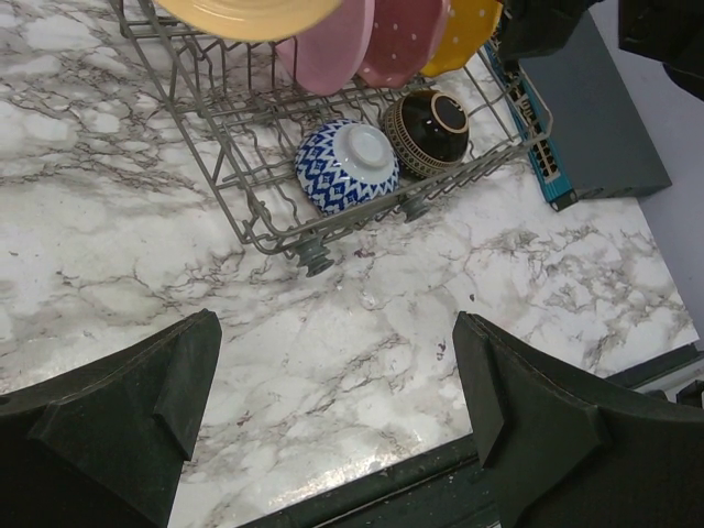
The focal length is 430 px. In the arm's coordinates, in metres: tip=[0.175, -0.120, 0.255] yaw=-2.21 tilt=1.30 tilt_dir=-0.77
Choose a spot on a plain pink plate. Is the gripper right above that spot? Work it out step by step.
Plain pink plate: at (333, 46)
Where the gripper would land: (219, 397)
Error right in the picture ≈ 0.056 m
Error up in the picture ≈ 0.326 m
Picture right, in the arm's axes = (cos(yaw), sin(yaw)) = (cos(-2.21), sin(-2.21)) = (-0.597, -0.803)
Picture up, in the arm's axes = (-sin(yaw), cos(yaw)) = (0.803, -0.597)
Move = error right × picture right + error up × picture up = 0.056 × (-0.597, -0.803) + 0.326 × (0.803, -0.597) = (0.228, -0.240) m
Target = tip + move = (0.175, -0.120) + (0.228, -0.240) = (0.403, -0.360) m
Length of the move = √(0.228² + (-0.240)²) = 0.331 m
Lined up (within 0.02 m)? 0.331 ≥ 0.02, so no
